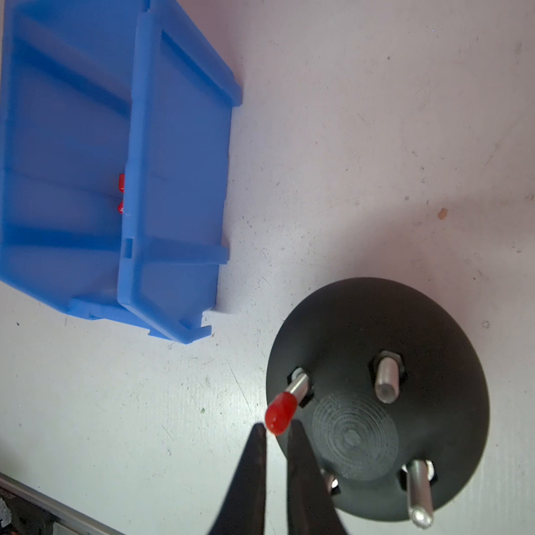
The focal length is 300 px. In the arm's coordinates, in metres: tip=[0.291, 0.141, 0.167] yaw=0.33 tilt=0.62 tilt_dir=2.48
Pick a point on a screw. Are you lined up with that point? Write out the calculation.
Screw: pixel (387, 388)
Where the gripper would land if lowered straight down: (314, 393)
Error right in the picture ≈ 0.030 m
Error up in the picture ≈ 0.011 m
Picture right, in the arm's axes = (cos(yaw), sin(yaw)) = (cos(0.33), sin(0.33)) = (0.946, 0.324)
Picture up, in the arm's axes = (-sin(yaw), cos(yaw)) = (-0.324, 0.946)
Move = error right × picture right + error up × picture up = 0.030 × (0.946, 0.324) + 0.011 × (-0.324, 0.946) = (0.025, 0.020) m
Target = tip + move = (0.291, 0.141) + (0.025, 0.020) = (0.316, 0.161) m
Distance to move = √(0.025² + 0.020²) = 0.032 m
Lined up (within 0.02 m)? 0.032 ≥ 0.02, so no
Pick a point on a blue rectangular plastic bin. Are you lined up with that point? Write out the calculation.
Blue rectangular plastic bin: pixel (87, 60)
Where the gripper would land if lowered straight down: (314, 393)
Error right in the picture ≈ -0.221 m
Error up in the picture ≈ 0.227 m
Picture right, in the arm's axes = (cos(yaw), sin(yaw)) = (cos(0.33), sin(0.33)) = (0.946, 0.324)
Picture up, in the arm's axes = (-sin(yaw), cos(yaw)) = (-0.324, 0.946)
Move = error right × picture right + error up × picture up = -0.221 × (0.946, 0.324) + 0.227 × (-0.324, 0.946) = (-0.283, 0.143) m
Target = tip + move = (0.291, 0.141) + (-0.283, 0.143) = (0.008, 0.284) m
Distance to move = √((-0.283)² + 0.143²) = 0.317 m
Lined up (within 0.02 m)? 0.317 ≥ 0.02, so no
